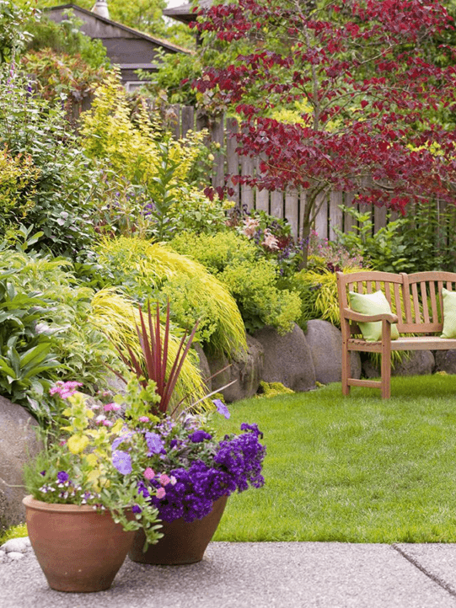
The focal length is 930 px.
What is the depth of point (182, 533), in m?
3.176
